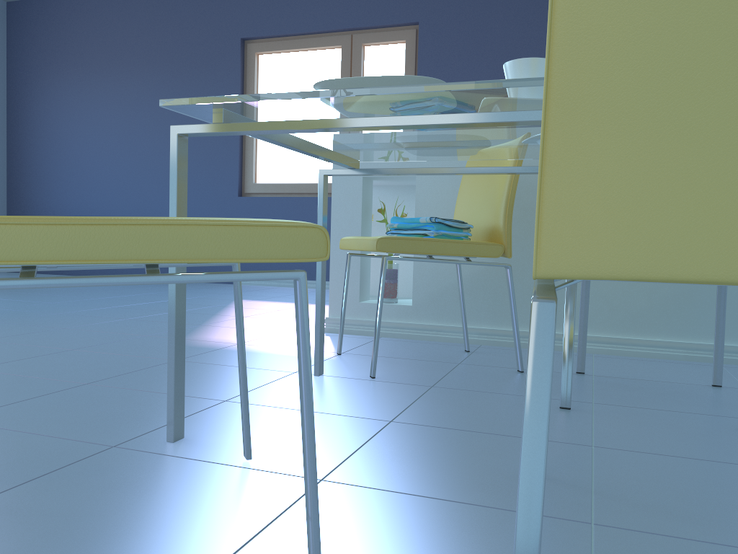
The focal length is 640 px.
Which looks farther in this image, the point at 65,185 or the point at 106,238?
the point at 65,185

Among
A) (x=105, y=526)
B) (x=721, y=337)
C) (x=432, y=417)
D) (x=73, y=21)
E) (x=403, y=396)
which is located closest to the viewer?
(x=105, y=526)

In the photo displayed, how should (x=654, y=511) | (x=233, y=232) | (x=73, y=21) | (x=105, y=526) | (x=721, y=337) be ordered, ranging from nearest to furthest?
1. (x=233, y=232)
2. (x=105, y=526)
3. (x=654, y=511)
4. (x=721, y=337)
5. (x=73, y=21)

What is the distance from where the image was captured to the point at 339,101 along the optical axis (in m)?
0.99

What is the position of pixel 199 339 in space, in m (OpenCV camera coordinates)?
(-0.61, 0.22, 2.30)

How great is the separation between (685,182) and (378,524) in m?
0.55

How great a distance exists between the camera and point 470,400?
1.50m

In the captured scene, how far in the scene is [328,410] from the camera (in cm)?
137

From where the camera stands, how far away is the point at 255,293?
4.35 meters

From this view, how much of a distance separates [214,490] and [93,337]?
1551 mm

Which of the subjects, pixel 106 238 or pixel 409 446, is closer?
pixel 106 238

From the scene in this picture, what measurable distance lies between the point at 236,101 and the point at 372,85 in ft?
0.72

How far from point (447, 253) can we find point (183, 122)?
4.17 metres

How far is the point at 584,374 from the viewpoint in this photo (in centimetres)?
185

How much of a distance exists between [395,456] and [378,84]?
0.61m

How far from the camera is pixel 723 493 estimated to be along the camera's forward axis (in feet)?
3.15

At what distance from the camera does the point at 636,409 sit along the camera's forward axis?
1.46 meters

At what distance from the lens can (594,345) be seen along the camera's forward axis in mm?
2223

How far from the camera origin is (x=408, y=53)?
15.4 ft

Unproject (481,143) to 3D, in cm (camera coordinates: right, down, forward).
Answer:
(24, -28, 136)

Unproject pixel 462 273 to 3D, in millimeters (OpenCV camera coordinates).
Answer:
(347, -12, 2379)

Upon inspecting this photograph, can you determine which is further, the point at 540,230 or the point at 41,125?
the point at 41,125

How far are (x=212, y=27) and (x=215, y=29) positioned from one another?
0.09 ft
